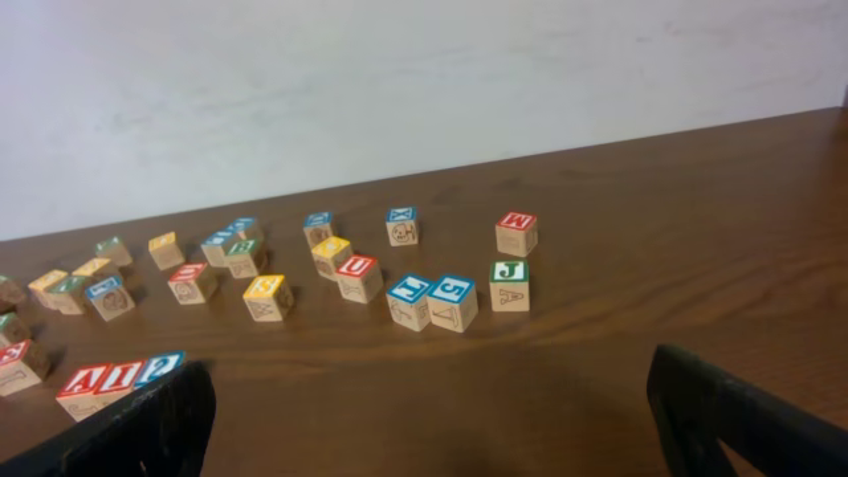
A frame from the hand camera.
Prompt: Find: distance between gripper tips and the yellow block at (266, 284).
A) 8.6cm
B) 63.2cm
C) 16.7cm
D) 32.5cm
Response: D

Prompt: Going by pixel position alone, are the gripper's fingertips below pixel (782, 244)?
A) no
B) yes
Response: B

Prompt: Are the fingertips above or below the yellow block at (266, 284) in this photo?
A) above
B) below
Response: B

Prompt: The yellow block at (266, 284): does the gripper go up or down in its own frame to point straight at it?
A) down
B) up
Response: A

